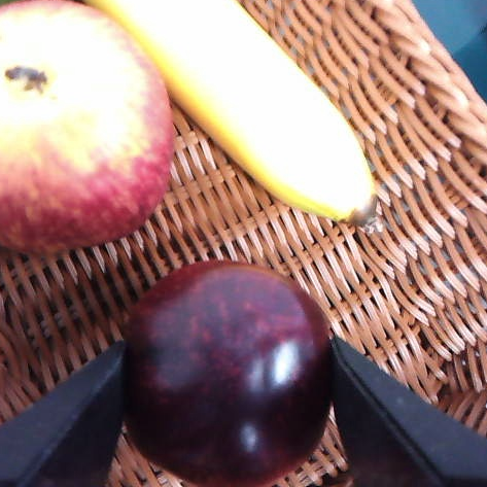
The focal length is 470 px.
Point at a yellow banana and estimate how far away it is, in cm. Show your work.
Position in the image: (243, 97)
Opposite edges: (202, 129), (284, 51)
Apparent span = √((284 - 202)² + (129 - 51)²) = 113 px
Physical span ≈ 3.9 cm
Distance from the camera = focal length · physical span / apparent span = 470 · 3.9 / 113 = 16.2 cm
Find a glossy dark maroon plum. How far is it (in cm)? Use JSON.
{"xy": [228, 369], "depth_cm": 9.9}
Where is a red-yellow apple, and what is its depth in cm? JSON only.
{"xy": [43, 120], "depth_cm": 11.5}
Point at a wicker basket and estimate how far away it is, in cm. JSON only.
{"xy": [449, 209], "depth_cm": 15.3}
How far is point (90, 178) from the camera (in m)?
0.120
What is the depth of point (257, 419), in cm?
9.8
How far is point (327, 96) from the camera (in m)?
0.178
